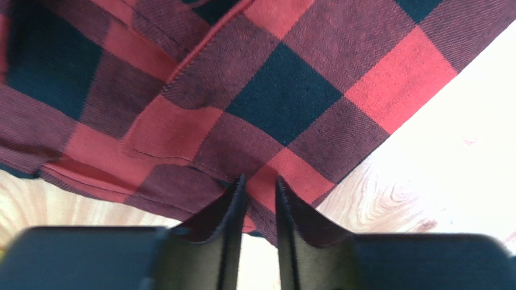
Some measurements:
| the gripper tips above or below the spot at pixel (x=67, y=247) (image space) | Above |
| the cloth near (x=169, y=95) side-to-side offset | Left 0.04 meters |
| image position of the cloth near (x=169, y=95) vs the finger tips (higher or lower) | Higher |
